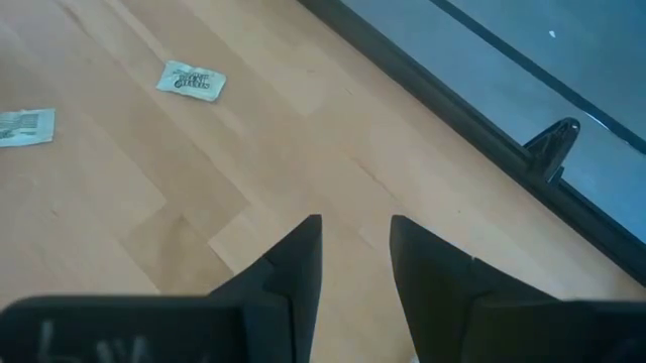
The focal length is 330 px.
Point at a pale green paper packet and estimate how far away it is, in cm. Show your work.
Position in the image: (196, 82)
Edge pixels: (162, 74), (221, 89)
Size in the image = √((221 - 162)² + (89 - 74)²) = 61 px
Physical size ≈ 5.9 cm
Distance = focal length · physical size / size in the image = 330 · 5.9 / 61 = 31.9 cm
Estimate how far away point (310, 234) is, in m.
0.086
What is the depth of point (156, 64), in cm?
31.9
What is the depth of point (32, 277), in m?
0.240
